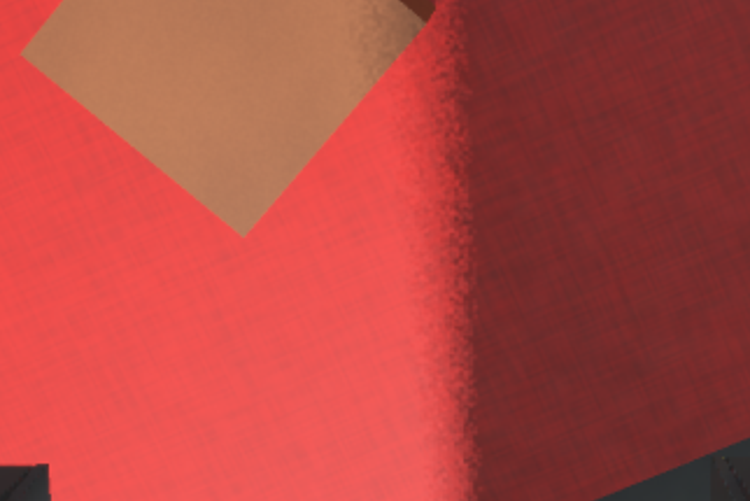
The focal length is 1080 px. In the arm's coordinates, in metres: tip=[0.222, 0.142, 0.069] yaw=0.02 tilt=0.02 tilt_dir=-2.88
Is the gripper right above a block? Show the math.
Block: at (229, 29)
Spot straight below the gripper: (422, 248)
Offset right in the image ≈ -0.028 m
Offset up in the image ≈ 0.052 m
Image right, in the arm's axes = (cos(yaw), sin(yaw)) = (cos(0.02), sin(0.02)) = (1.000, 0.020)
Image up, in the arm's axes = (-sin(yaw), cos(yaw)) = (-0.020, 1.000)
Move = offset right × image right + offset up × image up = -0.028 × (1.000, 0.020) + 0.052 × (-0.020, 1.000) = (-0.029, 0.051) m
Target = tip + move = (0.222, 0.142) + (-0.029, 0.051) = (0.193, 0.193) m
Distance to move = √((-0.029)² + 0.051²) = 0.059 m
Lined up (within 0.02 m)? 0.059 ≥ 0.02, so no
